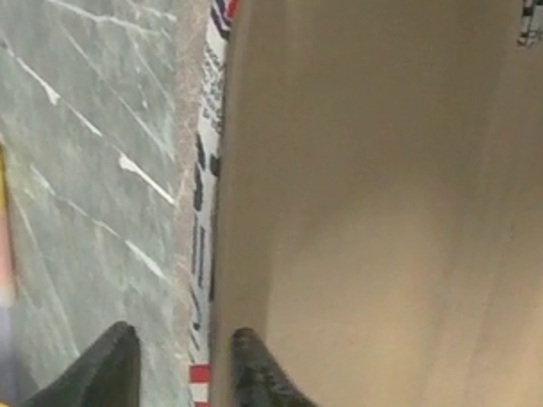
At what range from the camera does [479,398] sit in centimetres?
18.9

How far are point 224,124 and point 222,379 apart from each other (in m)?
0.056

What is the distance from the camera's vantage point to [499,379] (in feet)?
0.603

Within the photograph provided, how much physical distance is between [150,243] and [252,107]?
198mm

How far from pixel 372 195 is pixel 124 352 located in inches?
2.64

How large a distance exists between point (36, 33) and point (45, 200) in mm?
95

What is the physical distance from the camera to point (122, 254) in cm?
35.1

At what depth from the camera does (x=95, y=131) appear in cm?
34.2

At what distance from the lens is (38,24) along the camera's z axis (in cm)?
36.4

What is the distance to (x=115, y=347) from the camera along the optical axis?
124 mm

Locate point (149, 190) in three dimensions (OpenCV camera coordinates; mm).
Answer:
(-50, -5, 313)

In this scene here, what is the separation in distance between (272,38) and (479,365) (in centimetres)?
9.9

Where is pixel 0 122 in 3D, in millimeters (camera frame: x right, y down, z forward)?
(-158, -47, 442)

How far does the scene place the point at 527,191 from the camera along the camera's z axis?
16.4 cm

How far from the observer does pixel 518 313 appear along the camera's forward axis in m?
0.175

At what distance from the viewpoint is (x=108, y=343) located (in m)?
0.126

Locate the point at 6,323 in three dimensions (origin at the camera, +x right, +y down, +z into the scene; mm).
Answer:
(-194, 88, 546)
